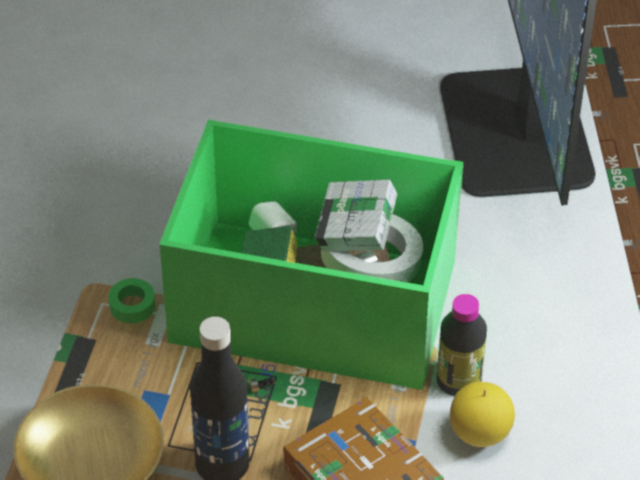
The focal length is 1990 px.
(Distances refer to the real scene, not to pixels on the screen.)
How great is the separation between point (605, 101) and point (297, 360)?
1.334m

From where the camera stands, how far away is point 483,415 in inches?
84.81

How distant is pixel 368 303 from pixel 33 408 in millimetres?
387

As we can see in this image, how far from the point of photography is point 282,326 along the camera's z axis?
87.70 inches

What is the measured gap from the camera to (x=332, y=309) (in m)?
2.186

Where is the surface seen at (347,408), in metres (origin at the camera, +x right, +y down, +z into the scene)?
(0.030, 0.185, 2.191)

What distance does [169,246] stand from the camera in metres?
2.171

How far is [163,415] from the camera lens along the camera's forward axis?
222.8 cm

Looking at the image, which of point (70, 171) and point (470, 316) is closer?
point (470, 316)

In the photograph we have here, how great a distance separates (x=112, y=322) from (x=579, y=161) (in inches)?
24.42

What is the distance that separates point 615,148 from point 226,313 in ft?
4.263

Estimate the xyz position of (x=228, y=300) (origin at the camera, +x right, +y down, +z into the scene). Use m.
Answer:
(-0.102, 0.067, 2.216)

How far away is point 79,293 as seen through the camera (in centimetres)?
234.9

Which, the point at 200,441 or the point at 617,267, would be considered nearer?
the point at 200,441

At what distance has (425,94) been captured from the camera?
8.458 ft

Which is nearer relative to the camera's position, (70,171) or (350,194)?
(350,194)

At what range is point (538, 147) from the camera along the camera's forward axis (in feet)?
8.202
